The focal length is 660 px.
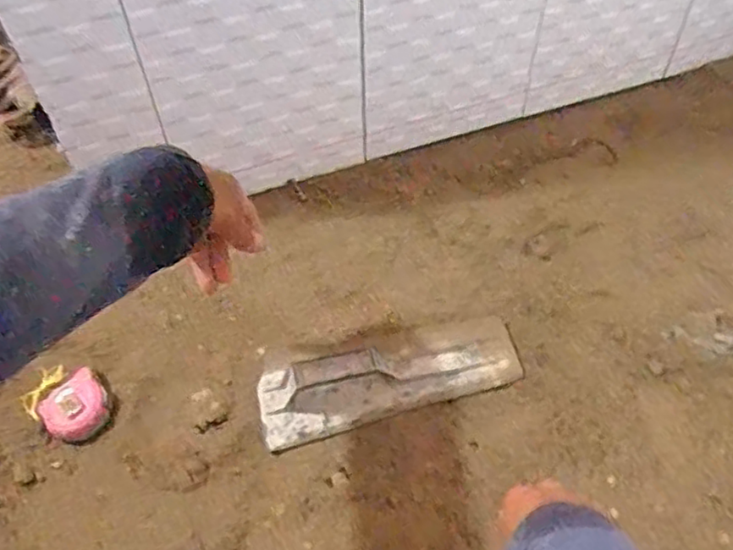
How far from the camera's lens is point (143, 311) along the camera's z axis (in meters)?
0.797

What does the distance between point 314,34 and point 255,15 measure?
73 millimetres

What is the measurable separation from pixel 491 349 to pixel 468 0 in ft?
1.402

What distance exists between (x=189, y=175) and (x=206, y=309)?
0.343 metres

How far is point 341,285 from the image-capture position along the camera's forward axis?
832mm

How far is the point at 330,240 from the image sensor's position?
88.2cm

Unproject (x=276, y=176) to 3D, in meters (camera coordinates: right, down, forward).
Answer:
(-0.124, -0.135, 0.907)

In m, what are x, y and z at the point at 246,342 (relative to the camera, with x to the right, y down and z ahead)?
(-0.143, 0.080, 0.787)

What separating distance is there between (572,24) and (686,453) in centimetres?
56.9

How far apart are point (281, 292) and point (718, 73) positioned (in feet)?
2.645

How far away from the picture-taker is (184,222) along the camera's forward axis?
494 mm

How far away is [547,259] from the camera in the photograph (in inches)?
33.58

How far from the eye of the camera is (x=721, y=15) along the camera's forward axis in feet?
3.254

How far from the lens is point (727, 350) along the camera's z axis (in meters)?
0.771

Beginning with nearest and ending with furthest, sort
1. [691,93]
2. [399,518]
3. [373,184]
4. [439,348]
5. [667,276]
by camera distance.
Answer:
[399,518], [439,348], [667,276], [373,184], [691,93]

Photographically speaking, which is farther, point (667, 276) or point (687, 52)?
point (687, 52)

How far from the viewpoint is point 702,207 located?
0.913m

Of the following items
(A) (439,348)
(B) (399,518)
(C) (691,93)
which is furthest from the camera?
(C) (691,93)

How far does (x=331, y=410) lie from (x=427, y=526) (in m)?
0.159

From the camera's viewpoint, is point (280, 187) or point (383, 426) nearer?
point (383, 426)

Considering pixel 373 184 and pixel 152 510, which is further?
pixel 373 184

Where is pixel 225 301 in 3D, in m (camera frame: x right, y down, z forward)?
(-0.176, 0.033, 0.824)

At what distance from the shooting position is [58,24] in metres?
0.676
